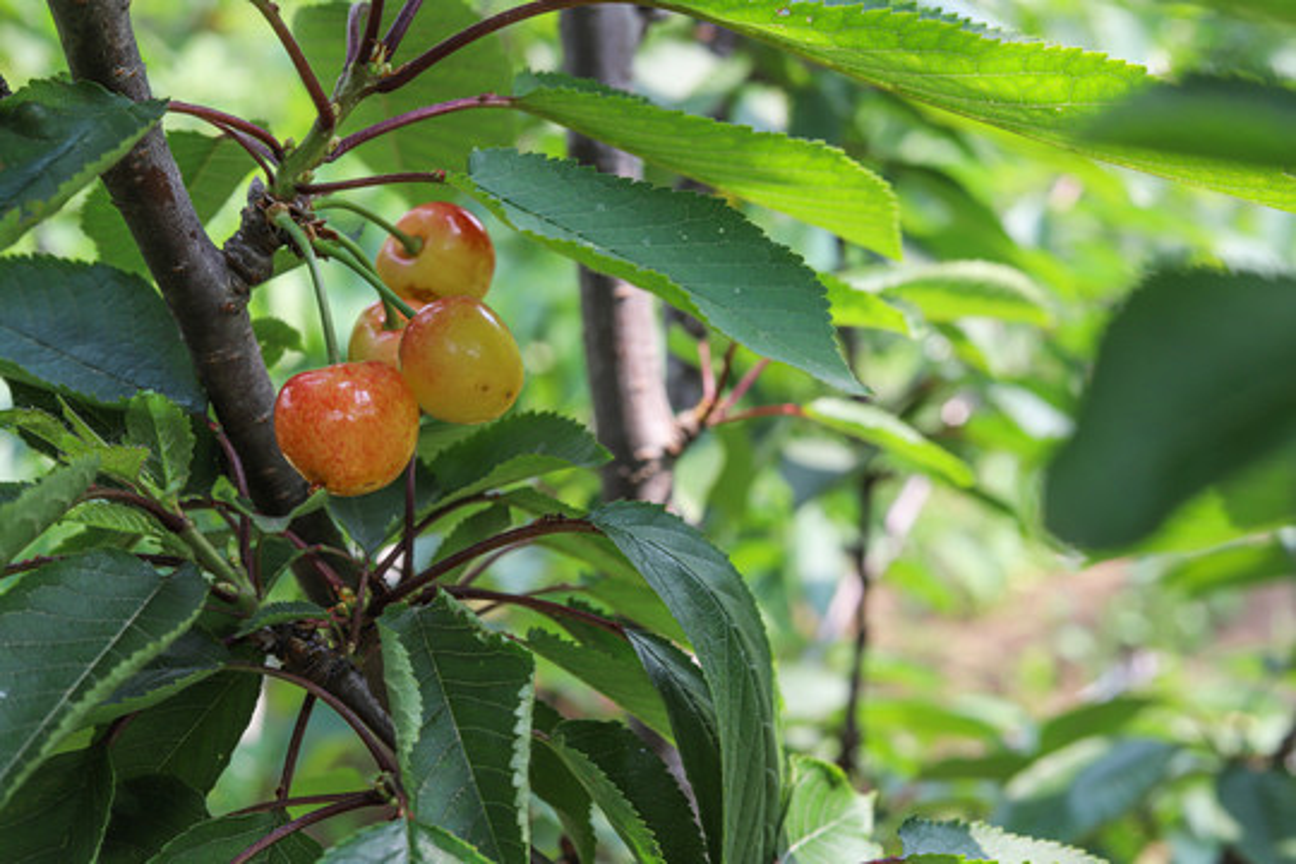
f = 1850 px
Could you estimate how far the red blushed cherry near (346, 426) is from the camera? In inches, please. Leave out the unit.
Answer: 11
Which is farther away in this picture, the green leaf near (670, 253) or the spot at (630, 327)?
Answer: spot at (630, 327)
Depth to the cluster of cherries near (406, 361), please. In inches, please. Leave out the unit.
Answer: 12
